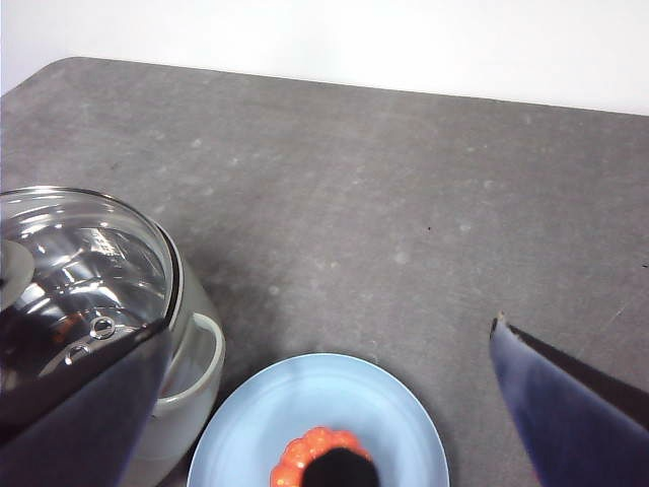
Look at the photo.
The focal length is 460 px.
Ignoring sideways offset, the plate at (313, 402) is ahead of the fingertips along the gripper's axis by 21.1 centimeters.
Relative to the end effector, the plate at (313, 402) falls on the left.
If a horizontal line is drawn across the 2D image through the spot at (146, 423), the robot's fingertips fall above it.
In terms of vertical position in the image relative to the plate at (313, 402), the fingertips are further up.
